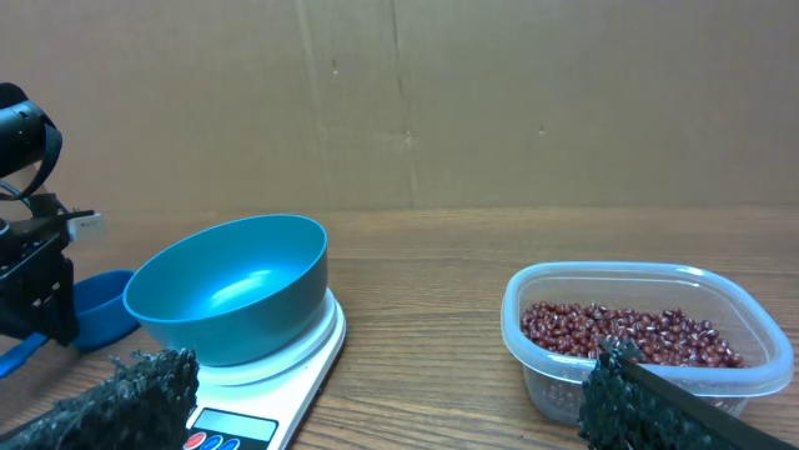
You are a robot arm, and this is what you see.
If a grasp were aimed at the exact centre of this view, on which side of the scale seen at 256,395 would the gripper close, left or right?
=> right
Within the frame, could more equal-width items be lined up side by side to the left of the scale seen at 256,395 than to its right?
=> no
